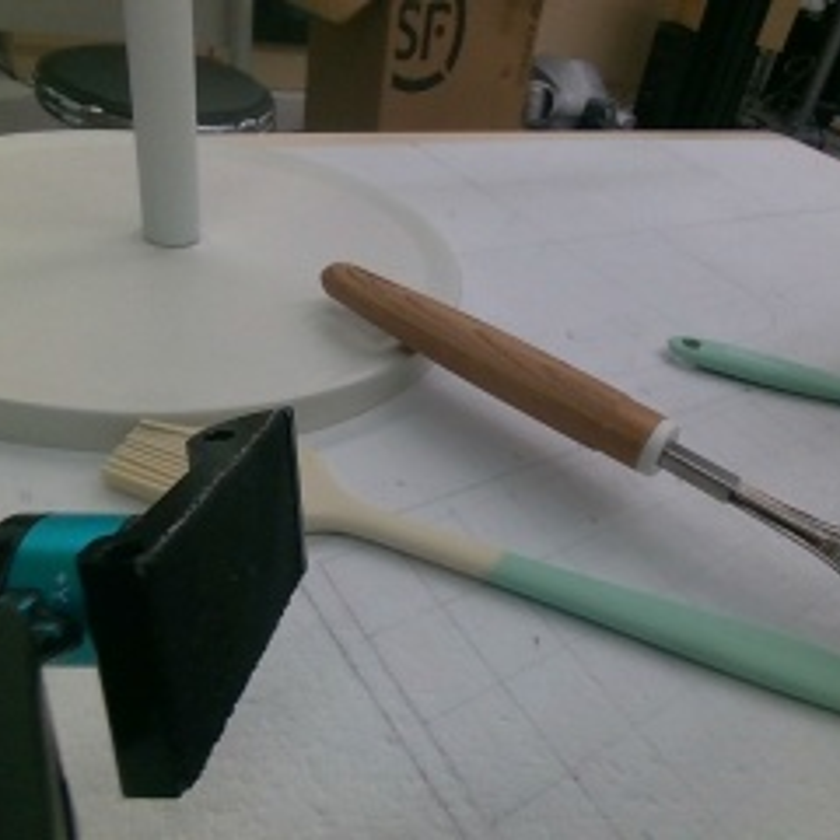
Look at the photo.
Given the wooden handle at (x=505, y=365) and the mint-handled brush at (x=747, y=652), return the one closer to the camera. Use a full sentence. In the depth comparison of the wooden handle at (x=505, y=365) and the mint-handled brush at (x=747, y=652), the closer one is the mint-handled brush.
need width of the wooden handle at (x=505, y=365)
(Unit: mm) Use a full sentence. The real-world width of the wooden handle at (x=505, y=365) is close to 17 millimetres.
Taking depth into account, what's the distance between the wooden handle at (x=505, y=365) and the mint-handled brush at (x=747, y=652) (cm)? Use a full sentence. The wooden handle at (x=505, y=365) and the mint-handled brush at (x=747, y=652) sit about 9.7 centimetres from each other.
